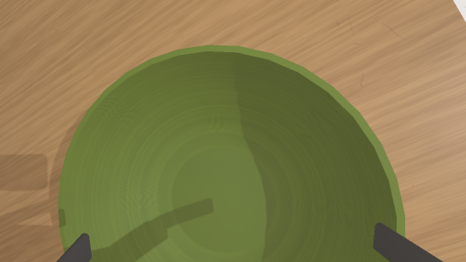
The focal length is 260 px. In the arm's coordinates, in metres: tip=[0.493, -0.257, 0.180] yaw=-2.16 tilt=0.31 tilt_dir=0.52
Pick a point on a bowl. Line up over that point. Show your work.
Bowl: pixel (229, 188)
Where the gripper would land: (252, 192)
Offset right in the picture ≈ -0.016 m
Offset up in the picture ≈ 0.002 m
Picture right, in the arm's axes = (cos(yaw), sin(yaw)) = (cos(-2.16), sin(-2.16)) = (-0.556, -0.831)
Picture up, in the arm's axes = (-sin(yaw), cos(yaw)) = (0.831, -0.556)
Move = offset right * picture right + offset up * picture up = -0.016 * (-0.556, -0.831) + 0.002 * (0.831, -0.556) = (0.011, 0.012) m
Goal = tip + move = (0.493, -0.257) + (0.011, 0.012) = (0.504, -0.245) m
Length of the move = sqrt(0.011^2 + 0.012^2) = 0.016 m
Lined up already (within 0.02 m)? 0.016 < 0.02, so yes
